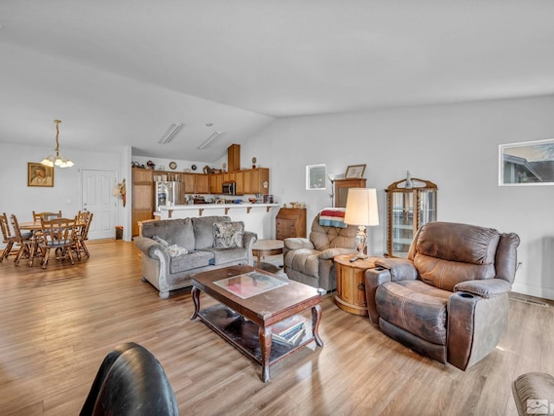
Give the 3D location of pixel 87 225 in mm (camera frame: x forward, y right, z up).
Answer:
(5478, -3874, -359)

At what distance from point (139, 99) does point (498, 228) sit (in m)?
6.12

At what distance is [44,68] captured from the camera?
376 centimetres

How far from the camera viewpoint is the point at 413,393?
1.82m

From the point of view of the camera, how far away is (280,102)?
474 cm

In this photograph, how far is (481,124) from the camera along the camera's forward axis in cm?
377

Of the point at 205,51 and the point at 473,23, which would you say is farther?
the point at 205,51

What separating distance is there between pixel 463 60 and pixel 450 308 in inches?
89.7

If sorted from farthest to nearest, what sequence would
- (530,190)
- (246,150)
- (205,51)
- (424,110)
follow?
(246,150), (424,110), (530,190), (205,51)

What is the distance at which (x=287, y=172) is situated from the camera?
6.37m

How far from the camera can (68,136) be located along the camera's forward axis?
6196mm

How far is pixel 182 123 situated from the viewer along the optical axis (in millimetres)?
6202

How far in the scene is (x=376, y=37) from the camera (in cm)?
238

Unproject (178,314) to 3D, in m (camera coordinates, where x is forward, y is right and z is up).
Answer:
(2.98, -1.09, -1.17)

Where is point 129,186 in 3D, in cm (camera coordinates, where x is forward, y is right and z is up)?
(728, -401, 58)

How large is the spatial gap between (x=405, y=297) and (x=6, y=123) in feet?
24.7

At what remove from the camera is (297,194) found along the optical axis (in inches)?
243

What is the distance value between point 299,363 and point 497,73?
340 cm

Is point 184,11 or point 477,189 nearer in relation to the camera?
point 184,11

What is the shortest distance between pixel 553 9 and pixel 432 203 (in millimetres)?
2733

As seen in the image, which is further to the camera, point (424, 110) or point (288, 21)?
point (424, 110)

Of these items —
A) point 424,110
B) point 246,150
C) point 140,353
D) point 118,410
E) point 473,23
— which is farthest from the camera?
point 246,150

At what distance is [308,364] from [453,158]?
11.8ft
